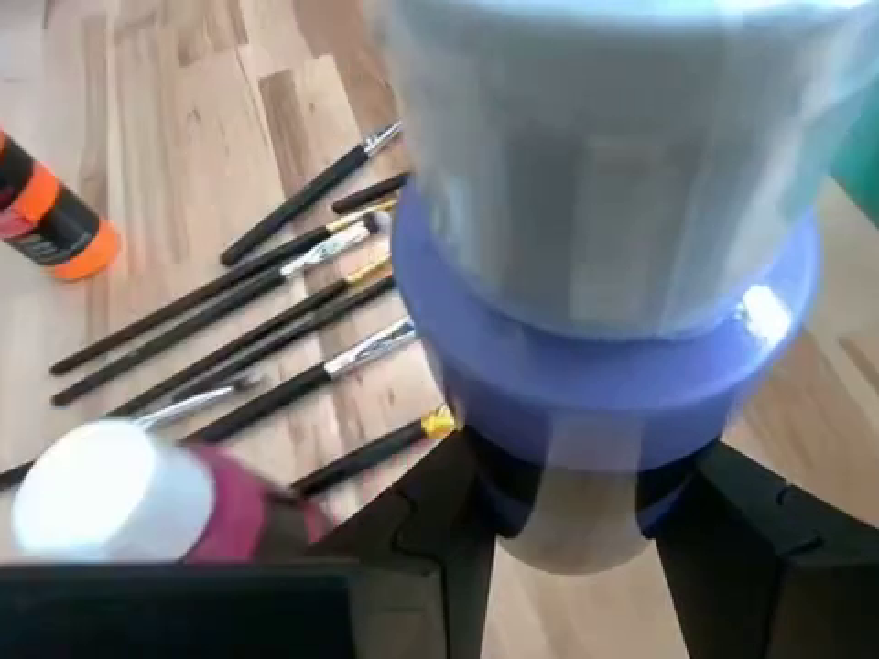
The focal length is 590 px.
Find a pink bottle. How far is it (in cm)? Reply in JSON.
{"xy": [129, 496], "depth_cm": 10.7}
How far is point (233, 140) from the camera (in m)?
0.308
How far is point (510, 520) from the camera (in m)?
0.086
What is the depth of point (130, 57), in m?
0.362
